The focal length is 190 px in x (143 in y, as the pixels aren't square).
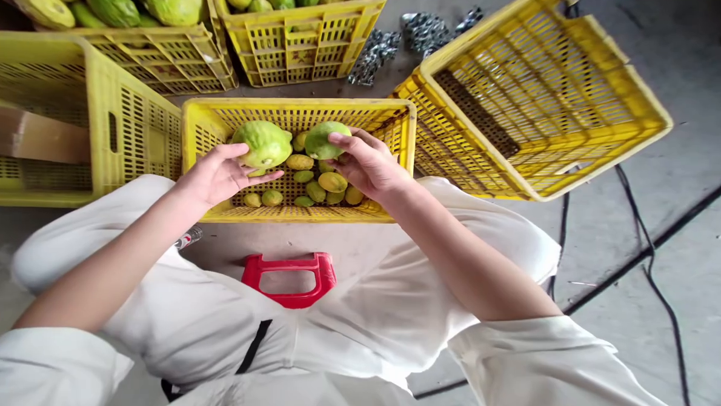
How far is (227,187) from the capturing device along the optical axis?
0.199 metres

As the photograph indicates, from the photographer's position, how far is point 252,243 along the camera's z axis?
61.0cm

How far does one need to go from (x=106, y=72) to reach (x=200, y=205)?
17.54 inches

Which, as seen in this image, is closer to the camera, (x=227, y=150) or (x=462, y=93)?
(x=227, y=150)

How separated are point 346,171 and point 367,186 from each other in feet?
0.137

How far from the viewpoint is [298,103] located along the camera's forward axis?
372 millimetres

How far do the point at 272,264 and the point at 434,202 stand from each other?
54.7cm

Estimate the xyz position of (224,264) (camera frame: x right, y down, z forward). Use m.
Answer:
(-0.509, 0.321, 0.611)

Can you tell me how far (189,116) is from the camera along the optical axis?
29.5 centimetres

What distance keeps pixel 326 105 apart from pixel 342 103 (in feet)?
0.107

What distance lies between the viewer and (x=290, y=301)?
1.451ft

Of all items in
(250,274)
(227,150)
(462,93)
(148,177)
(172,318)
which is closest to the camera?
(227,150)

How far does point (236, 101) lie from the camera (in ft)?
1.063

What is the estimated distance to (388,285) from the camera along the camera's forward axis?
0.329 meters

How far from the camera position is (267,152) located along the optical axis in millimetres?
181

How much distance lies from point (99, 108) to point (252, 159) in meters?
0.414

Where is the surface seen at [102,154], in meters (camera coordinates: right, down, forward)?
(-0.488, -0.128, 0.221)

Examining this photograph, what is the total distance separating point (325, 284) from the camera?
519 millimetres

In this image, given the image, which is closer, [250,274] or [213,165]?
[213,165]

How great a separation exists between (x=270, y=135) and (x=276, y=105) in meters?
0.268

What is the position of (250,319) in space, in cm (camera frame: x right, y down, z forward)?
(-18.0, 26.3, 28.2)

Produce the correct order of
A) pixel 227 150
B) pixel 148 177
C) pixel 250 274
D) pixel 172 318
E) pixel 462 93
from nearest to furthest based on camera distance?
pixel 227 150, pixel 172 318, pixel 148 177, pixel 250 274, pixel 462 93

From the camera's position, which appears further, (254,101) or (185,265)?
(254,101)
